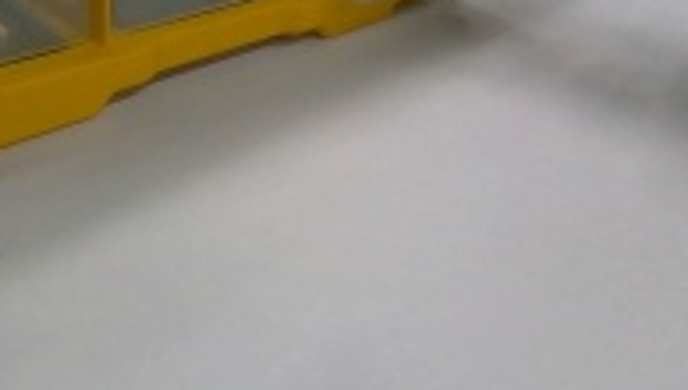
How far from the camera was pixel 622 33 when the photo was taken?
18.70 inches

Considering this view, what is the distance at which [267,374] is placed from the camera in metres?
0.210

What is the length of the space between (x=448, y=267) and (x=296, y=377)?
0.075m

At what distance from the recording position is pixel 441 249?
10.60 inches

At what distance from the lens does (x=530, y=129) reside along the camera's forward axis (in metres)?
0.353

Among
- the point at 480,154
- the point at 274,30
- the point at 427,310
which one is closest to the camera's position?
the point at 427,310

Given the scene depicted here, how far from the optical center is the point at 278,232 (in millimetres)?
259

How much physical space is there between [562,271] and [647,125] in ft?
0.456

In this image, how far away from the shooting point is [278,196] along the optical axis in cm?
27.6

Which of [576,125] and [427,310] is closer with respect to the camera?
[427,310]

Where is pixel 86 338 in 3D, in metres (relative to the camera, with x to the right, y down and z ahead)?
(-0.071, 0.039, 0.206)

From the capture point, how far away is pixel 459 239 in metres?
0.275

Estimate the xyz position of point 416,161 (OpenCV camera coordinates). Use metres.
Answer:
(0.028, -0.014, 0.312)

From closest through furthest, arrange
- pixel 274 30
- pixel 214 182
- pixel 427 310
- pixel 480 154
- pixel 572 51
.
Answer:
pixel 427 310
pixel 214 182
pixel 480 154
pixel 274 30
pixel 572 51

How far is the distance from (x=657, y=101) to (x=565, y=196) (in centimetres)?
12.6

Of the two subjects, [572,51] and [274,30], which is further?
[572,51]

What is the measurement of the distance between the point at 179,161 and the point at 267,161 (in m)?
0.034

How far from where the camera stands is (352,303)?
239 mm

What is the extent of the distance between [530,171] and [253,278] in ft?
0.450

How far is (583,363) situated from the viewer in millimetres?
237

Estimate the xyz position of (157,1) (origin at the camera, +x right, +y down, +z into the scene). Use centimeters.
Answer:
(-7.7, -8.0, 31.1)

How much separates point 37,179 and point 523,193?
183 mm

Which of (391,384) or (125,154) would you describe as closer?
(391,384)
